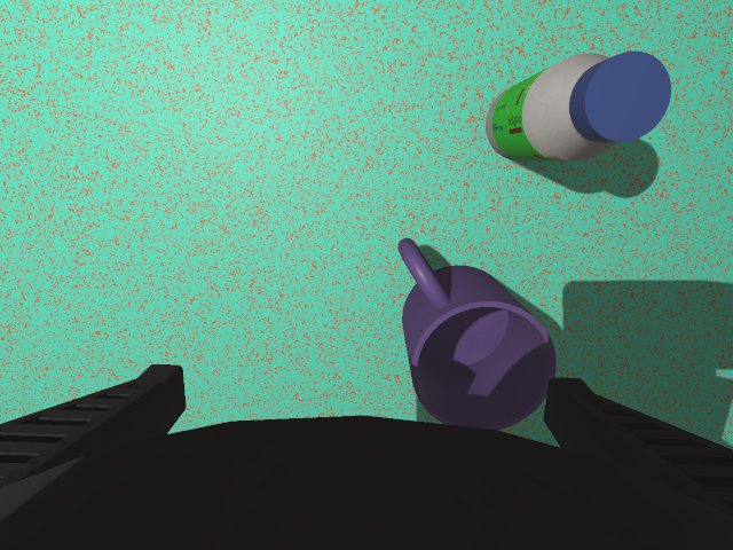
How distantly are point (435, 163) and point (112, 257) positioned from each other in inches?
8.69

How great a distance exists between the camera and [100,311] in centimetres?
30.0

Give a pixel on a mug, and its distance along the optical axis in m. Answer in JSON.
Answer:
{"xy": [472, 346], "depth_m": 0.298}

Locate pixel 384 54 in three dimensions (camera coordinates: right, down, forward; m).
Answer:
(0.010, -0.130, 0.256)

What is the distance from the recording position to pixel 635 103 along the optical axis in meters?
0.155

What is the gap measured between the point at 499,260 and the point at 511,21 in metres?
0.141

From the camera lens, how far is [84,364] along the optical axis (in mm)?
311

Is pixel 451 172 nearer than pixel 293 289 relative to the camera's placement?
Yes

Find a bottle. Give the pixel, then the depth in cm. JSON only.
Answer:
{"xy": [580, 108], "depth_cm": 15.9}

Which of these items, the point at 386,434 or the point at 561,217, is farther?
the point at 561,217

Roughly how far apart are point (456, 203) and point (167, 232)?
188mm

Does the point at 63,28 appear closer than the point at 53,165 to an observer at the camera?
Yes

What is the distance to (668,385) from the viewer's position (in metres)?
0.308

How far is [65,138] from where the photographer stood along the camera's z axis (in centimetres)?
27.1

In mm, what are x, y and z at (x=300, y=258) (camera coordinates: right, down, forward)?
(-44, -11, 289)

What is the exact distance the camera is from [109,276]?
29.4 centimetres

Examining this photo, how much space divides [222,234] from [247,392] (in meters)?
0.116

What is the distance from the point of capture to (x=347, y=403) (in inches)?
12.43

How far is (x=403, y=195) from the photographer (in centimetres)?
27.7
